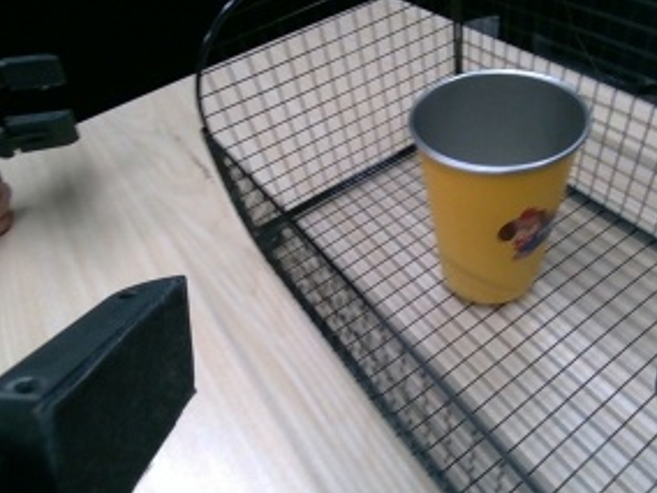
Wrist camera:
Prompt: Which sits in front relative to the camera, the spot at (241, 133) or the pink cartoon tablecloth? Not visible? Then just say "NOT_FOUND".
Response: NOT_FOUND

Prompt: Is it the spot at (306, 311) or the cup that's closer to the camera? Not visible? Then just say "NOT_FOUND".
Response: The cup.

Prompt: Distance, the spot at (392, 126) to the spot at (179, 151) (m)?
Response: My estimate is 0.203m.

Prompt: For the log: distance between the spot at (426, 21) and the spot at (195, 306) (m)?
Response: Roughly 0.436m.

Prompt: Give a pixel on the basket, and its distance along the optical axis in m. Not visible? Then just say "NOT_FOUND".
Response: (267, 225), 0.378m

